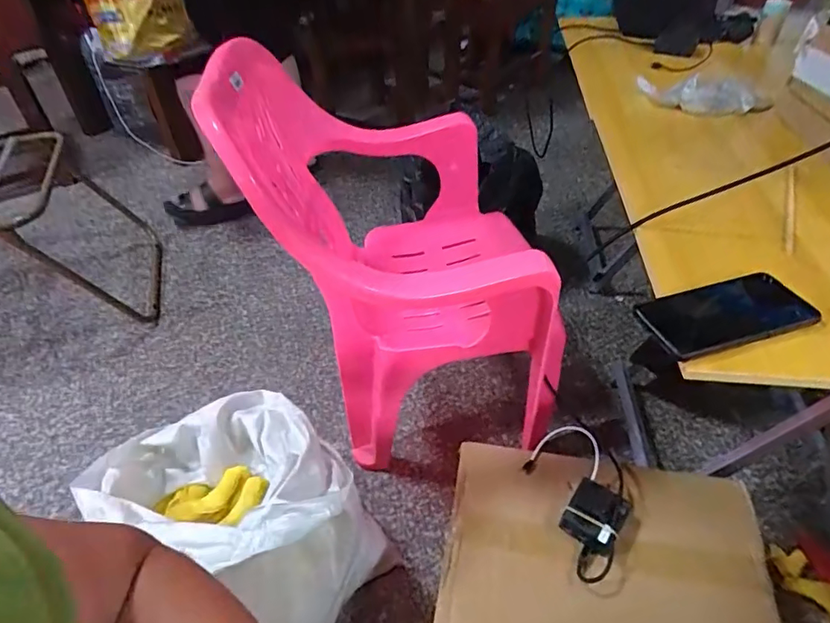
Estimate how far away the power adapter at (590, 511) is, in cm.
70.6
